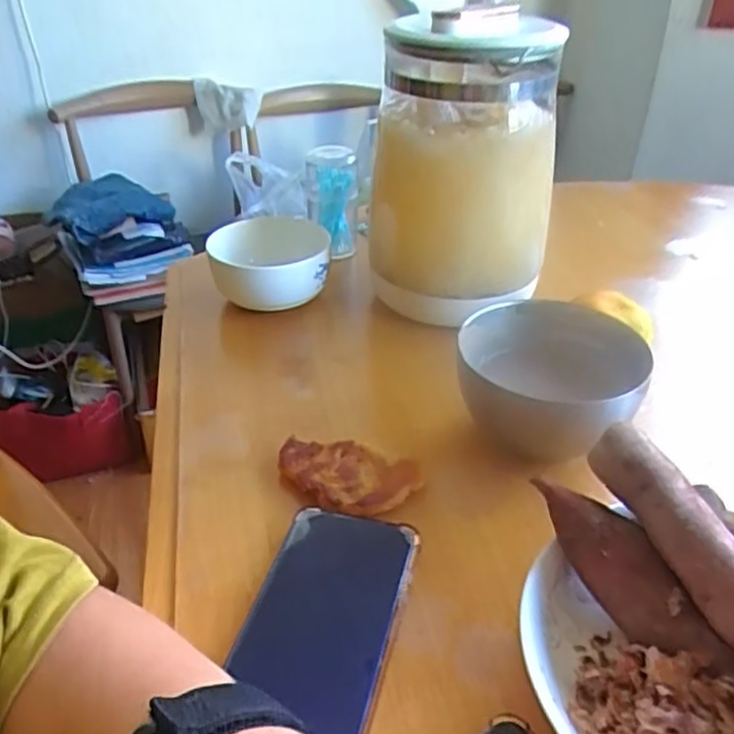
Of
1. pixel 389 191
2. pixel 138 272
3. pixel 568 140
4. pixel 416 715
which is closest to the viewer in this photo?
pixel 416 715

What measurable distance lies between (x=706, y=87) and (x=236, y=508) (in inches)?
57.21

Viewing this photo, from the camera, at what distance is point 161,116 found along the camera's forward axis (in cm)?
146.4

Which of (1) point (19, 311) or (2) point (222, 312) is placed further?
(1) point (19, 311)

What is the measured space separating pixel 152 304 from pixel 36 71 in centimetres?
75.3

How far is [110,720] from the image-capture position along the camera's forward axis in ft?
0.844

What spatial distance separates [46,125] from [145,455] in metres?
0.748

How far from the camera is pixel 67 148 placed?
1.496 meters

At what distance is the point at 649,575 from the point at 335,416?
0.758ft

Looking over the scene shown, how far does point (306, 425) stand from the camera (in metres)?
0.462

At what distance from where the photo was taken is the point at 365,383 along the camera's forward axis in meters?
0.511

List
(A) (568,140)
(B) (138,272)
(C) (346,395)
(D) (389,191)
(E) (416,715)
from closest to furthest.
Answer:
(E) (416,715), (C) (346,395), (D) (389,191), (B) (138,272), (A) (568,140)

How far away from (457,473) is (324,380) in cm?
13.3

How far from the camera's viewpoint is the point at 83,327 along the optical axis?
159.4 centimetres

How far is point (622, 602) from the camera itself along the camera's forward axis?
1.000ft

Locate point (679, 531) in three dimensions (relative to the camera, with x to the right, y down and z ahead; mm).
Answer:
(137, 72, 305)

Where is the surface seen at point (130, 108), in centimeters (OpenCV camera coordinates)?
(-50.4, -54.9, 145.1)

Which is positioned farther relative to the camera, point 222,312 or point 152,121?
point 152,121

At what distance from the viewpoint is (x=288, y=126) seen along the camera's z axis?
5.382 feet

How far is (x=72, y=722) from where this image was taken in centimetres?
25.6

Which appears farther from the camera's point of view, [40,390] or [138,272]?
[40,390]

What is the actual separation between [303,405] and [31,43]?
1.628 metres

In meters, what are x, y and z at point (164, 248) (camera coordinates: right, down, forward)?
(-0.406, -0.239, 1.371)
